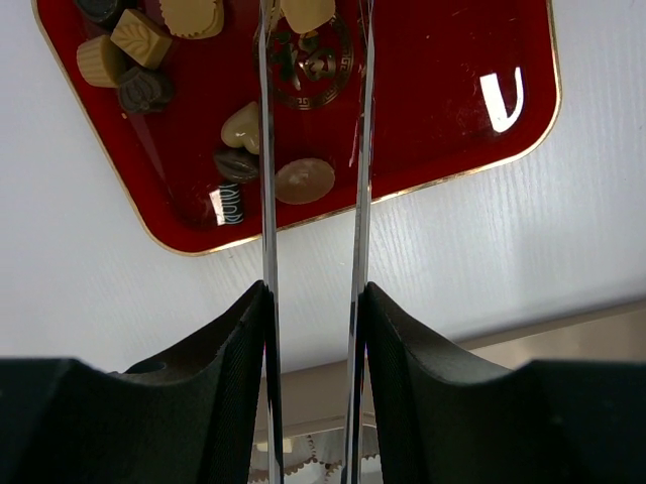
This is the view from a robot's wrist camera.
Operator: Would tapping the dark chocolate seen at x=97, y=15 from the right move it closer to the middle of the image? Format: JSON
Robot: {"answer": "no"}
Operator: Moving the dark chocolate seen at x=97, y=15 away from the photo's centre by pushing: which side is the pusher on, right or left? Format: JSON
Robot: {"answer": "right"}
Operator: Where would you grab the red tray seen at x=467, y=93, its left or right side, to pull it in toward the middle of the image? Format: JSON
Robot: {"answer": "left"}
